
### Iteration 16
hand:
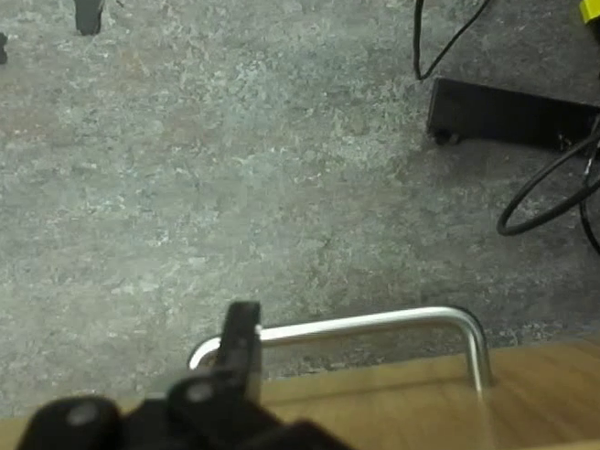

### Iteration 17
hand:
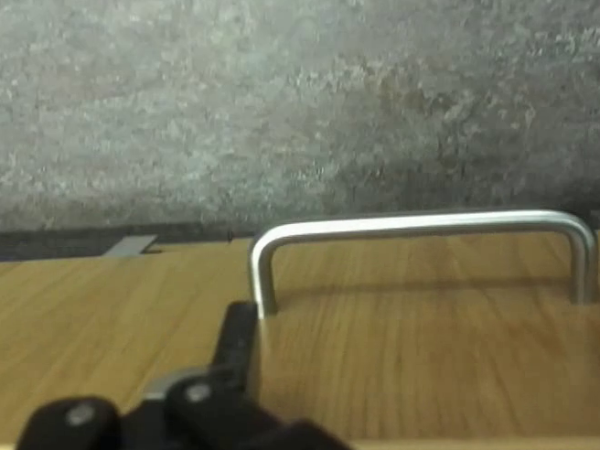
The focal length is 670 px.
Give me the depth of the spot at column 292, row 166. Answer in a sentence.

Relative to the camera, the spot at column 292, row 166 sits at a depth of 100.2 centimeters.

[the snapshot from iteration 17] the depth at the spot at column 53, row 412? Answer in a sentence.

The camera sees the spot at column 53, row 412 at a depth of 10.7 centimeters.

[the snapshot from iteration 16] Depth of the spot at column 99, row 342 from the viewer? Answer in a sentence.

The distance from the camera to the spot at column 99, row 342 is 105.3 centimeters.

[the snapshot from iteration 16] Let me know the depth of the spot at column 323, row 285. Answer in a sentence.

From the look of it, the spot at column 323, row 285 is 102.9 centimeters from the camera.

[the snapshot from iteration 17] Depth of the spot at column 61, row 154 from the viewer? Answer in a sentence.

Seen from the camera, the spot at column 61, row 154 lies at a depth of 104.7 centimeters.

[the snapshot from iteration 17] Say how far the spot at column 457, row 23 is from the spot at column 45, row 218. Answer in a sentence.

The distance separating the spot at column 457, row 23 and the spot at column 45, row 218 is roughly 69.4 centimeters.

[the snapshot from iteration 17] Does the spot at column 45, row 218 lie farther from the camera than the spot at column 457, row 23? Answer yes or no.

yes

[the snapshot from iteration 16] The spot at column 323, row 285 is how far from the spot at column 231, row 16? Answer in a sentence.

From the spot at column 231, row 16 to the spot at column 323, row 285 it is 44.6 centimeters.

